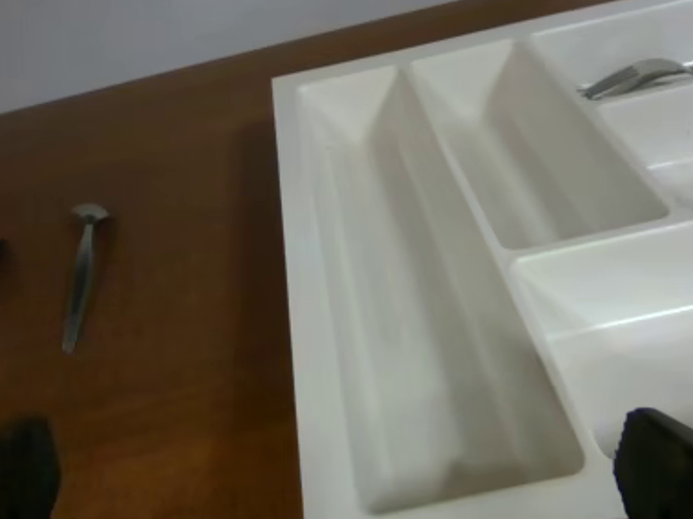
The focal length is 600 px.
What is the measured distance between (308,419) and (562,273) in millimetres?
130

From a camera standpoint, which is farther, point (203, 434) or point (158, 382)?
point (158, 382)

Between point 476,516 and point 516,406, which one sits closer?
point 476,516

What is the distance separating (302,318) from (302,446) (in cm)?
6.1

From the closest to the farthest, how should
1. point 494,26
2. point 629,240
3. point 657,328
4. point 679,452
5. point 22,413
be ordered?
1. point 679,452
2. point 629,240
3. point 657,328
4. point 22,413
5. point 494,26

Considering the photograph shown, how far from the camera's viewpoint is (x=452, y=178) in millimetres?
333

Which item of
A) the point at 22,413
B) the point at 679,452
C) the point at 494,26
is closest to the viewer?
the point at 679,452

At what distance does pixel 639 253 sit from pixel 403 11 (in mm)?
430

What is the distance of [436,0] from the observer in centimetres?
60.1

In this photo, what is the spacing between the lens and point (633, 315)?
0.937 ft

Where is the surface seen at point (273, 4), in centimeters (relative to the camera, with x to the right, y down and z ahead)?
(-7.3, -25.5, 58.0)

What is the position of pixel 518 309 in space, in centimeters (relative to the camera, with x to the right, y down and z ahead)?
(7.1, 2.1, 24.7)

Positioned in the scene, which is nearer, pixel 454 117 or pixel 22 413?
pixel 22 413

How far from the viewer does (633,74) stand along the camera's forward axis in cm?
42.4

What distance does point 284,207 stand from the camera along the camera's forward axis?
0.327 meters

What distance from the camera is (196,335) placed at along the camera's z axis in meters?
0.322

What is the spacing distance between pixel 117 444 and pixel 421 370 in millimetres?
148

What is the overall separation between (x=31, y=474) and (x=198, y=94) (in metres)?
0.494

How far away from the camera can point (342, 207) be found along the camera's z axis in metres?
0.389

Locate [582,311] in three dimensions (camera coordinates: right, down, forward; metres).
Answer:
(0.112, 0.024, 0.282)

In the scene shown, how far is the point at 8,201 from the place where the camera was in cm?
46.4

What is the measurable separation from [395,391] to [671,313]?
5.43 inches

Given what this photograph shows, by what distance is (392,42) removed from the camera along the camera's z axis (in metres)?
0.550
